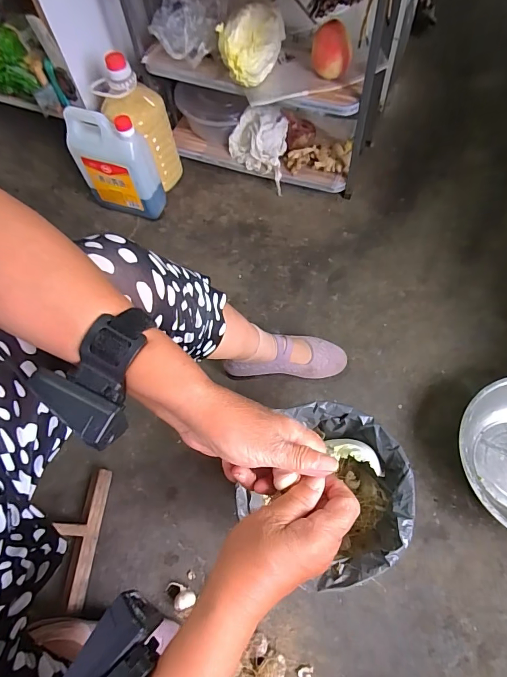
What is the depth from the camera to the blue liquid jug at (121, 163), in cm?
85.4
